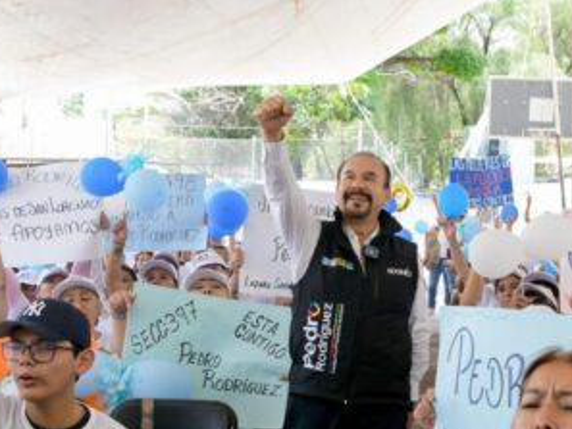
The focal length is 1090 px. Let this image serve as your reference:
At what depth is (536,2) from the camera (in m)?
36.3

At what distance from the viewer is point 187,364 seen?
15.9ft

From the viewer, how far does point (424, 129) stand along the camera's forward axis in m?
34.2

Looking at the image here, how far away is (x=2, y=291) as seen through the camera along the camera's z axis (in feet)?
18.1

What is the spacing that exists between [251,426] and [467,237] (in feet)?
23.7

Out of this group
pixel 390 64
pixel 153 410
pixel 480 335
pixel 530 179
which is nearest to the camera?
pixel 480 335

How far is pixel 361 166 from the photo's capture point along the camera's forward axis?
15.3 ft

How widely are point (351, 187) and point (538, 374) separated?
2.31 metres

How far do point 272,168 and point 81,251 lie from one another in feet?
6.01

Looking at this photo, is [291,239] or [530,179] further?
[530,179]

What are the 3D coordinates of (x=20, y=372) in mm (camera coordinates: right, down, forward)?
(-743, 447, 3194)

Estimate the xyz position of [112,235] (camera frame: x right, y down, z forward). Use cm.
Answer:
(-95, 12, 623)

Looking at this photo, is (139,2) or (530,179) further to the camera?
(530,179)

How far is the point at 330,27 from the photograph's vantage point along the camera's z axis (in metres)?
12.1

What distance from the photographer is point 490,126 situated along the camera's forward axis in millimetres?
21880

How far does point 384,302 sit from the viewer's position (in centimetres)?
463

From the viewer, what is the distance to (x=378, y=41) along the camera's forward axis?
1397 centimetres

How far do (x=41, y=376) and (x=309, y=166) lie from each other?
20.9 metres

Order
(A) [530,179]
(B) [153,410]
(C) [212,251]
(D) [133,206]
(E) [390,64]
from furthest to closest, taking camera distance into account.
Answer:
(E) [390,64], (A) [530,179], (C) [212,251], (D) [133,206], (B) [153,410]

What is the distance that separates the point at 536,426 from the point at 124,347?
112 inches

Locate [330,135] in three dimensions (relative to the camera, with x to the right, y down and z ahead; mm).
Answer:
(1266, -2239, 31251)

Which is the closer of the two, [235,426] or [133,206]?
[235,426]

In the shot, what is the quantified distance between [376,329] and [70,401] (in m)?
1.65
